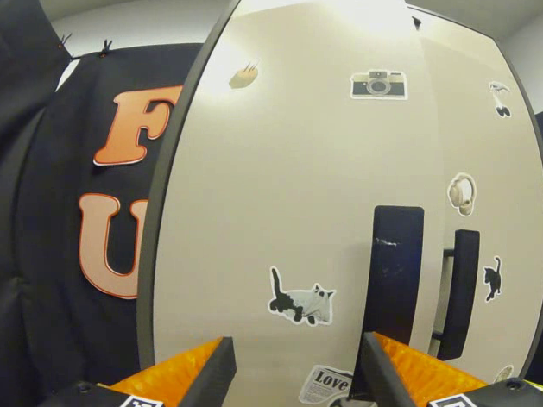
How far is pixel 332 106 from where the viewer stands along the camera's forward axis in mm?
249

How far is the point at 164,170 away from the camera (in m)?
0.28

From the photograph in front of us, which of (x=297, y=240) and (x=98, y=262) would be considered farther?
(x=98, y=262)

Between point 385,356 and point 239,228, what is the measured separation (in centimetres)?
16.7

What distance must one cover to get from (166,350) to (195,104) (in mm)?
301

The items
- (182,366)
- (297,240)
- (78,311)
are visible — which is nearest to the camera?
(182,366)

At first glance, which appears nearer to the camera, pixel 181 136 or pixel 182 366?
pixel 182 366

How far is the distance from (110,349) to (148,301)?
746 millimetres

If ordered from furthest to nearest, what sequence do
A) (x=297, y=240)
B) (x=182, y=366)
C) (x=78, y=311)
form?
(x=78, y=311)
(x=297, y=240)
(x=182, y=366)

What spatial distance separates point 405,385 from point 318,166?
19.8 cm

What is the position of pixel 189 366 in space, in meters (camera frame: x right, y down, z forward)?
(-0.041, 0.085, 0.105)

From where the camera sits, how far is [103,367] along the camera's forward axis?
2.191ft

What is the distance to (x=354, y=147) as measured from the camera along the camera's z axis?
0.758 ft

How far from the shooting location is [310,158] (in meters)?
0.24

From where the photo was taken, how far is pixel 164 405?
6.7 cm

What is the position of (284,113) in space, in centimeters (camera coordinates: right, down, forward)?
(1.1, -10.2, 26.0)

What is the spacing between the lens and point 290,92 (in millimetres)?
267

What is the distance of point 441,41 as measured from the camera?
31.6cm

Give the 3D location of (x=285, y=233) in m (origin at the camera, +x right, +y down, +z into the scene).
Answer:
(0.011, 0.028, 0.228)

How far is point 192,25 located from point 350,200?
1.25 m

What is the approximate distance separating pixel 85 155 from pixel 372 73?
35.25 inches

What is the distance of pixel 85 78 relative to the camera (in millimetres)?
816
